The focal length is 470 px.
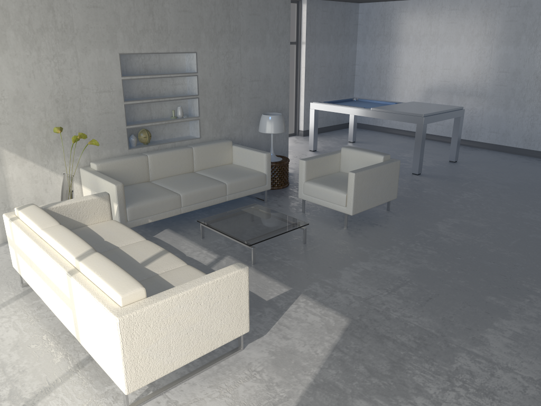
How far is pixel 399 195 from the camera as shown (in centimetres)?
576

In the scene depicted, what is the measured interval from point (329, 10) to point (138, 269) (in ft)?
24.3

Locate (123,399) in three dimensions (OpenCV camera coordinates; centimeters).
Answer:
(-75, 100, 239)

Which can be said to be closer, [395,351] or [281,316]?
[395,351]

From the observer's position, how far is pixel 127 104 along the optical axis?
4902 mm

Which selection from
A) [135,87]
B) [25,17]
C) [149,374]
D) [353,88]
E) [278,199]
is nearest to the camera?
[149,374]

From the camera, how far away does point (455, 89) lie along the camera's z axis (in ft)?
27.5

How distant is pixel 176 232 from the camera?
15.2 feet

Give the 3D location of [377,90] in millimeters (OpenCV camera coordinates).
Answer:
(2186, -2305, 9573)

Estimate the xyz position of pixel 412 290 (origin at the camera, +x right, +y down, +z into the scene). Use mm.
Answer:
(1085, 669, 3585)

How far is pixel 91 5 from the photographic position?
442 centimetres

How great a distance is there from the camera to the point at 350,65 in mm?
9691

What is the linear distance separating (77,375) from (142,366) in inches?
23.7

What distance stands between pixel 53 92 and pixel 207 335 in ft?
9.94

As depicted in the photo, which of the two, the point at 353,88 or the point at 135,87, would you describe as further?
the point at 353,88

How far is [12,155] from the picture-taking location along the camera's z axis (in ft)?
14.0

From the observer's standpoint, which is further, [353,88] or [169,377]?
[353,88]

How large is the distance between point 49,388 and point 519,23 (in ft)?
26.3

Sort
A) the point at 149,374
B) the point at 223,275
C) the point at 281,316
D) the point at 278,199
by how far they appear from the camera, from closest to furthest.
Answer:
the point at 149,374 < the point at 223,275 < the point at 281,316 < the point at 278,199

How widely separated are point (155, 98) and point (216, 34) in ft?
3.56

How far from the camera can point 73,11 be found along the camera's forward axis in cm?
433

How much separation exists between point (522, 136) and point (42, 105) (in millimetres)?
7131

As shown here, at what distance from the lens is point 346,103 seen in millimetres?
7889
